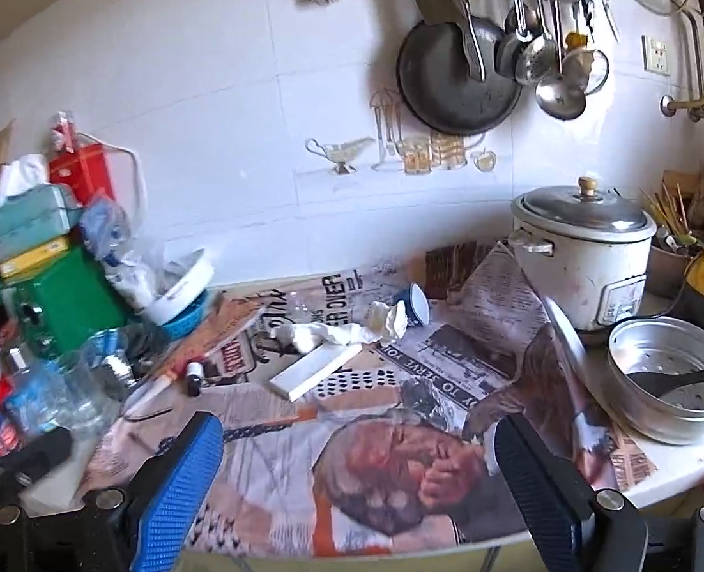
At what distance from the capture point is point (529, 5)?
48.2 cm

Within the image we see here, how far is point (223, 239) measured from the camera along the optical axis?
75.9 centimetres

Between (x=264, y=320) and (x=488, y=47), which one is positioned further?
(x=264, y=320)

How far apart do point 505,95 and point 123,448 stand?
2.683 feet

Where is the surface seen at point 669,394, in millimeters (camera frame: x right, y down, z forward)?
(412, 132, 371)

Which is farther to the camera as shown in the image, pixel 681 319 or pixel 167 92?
pixel 167 92

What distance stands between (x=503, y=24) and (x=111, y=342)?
2.851 ft

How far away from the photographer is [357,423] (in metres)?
0.469

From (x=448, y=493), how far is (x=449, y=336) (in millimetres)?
293

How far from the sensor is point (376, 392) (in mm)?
518

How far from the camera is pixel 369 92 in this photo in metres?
0.636

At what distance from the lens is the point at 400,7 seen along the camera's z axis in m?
0.559

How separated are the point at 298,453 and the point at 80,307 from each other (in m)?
0.469

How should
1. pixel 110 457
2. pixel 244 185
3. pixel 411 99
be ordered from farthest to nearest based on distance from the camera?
pixel 244 185
pixel 411 99
pixel 110 457

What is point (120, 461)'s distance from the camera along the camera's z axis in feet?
1.416

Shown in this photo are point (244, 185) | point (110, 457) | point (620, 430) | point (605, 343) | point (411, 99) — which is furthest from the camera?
point (244, 185)

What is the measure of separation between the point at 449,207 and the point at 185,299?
51.4 cm

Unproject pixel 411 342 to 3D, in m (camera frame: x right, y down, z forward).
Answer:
(0.094, 0.089, 0.610)

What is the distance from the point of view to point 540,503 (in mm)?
76

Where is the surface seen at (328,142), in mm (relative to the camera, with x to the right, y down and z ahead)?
(-44, -261, 679)

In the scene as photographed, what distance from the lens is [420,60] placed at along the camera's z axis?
546mm

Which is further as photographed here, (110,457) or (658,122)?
(658,122)

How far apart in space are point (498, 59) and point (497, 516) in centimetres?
64.5
